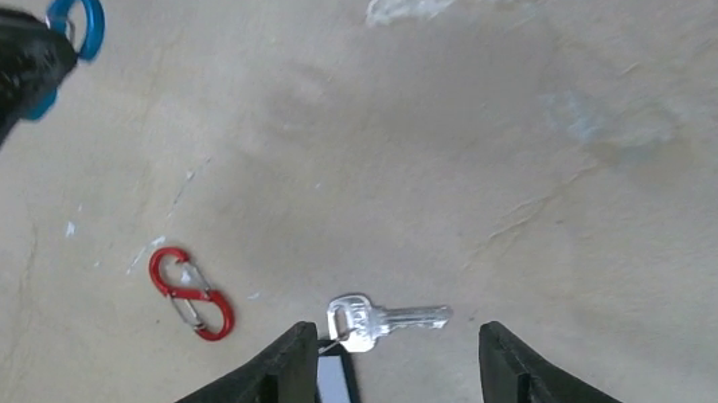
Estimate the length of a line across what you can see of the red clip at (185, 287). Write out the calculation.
Physical span ≈ 5.2 cm
Edge pixels: (155, 251), (226, 335)
Span in pixels = √((226 - 155)² + (335 - 251)²) = 110 px
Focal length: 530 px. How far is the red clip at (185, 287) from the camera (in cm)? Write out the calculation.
Distance = focal length · physical span / span in pixels = 530 · 5.2 / 110 = 25.1 cm
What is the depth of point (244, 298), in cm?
24.1
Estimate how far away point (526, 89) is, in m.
0.190
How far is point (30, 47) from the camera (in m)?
0.144
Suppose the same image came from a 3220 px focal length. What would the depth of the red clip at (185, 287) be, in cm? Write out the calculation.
Distance = focal length · physical span / span in pixels = 3220 · 5.2 / 110 = 152.2 cm
